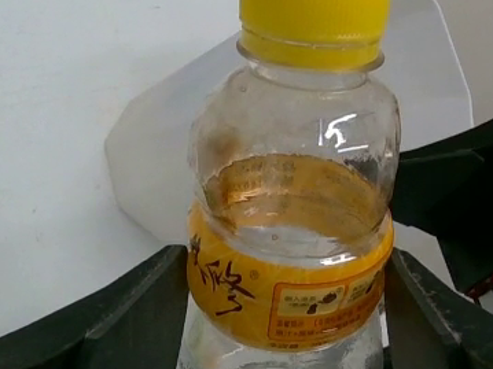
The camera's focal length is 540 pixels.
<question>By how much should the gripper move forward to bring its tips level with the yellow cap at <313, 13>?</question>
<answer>That'd be 1.6cm.</answer>
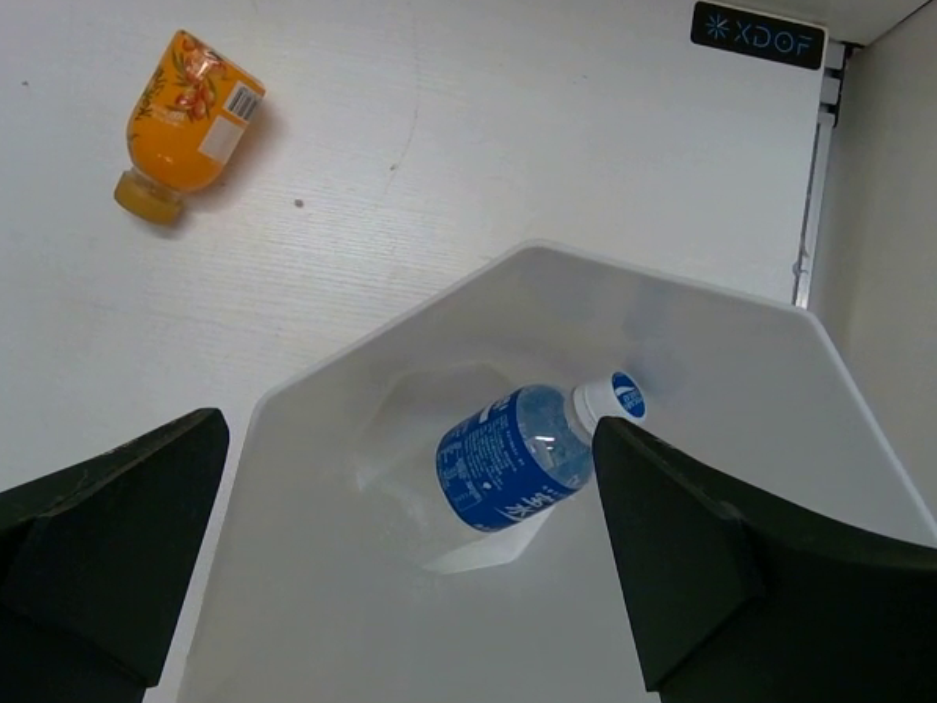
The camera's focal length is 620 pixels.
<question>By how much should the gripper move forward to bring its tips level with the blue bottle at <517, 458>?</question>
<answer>That'd be 7.6cm.</answer>
